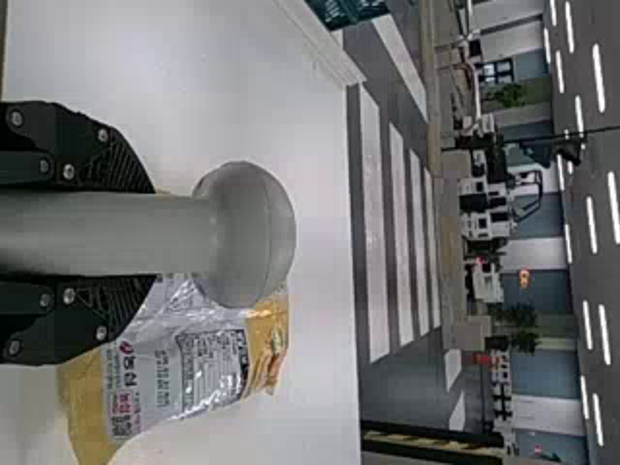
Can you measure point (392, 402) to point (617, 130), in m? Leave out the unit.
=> 6.13
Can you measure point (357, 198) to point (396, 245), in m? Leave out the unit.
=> 1.14
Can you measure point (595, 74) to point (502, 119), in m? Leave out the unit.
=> 5.73
